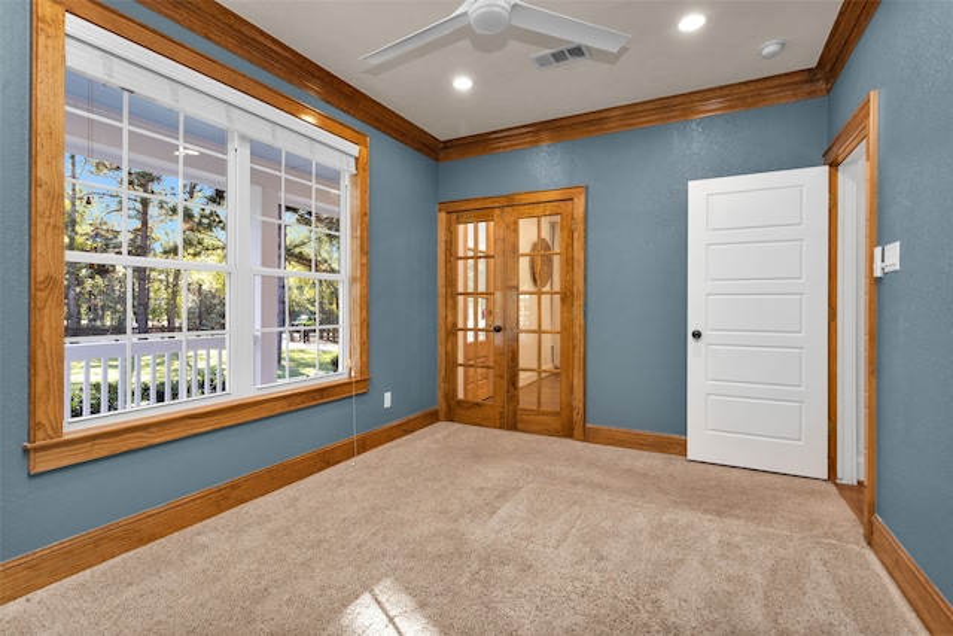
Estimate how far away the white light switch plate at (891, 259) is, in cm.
202.4
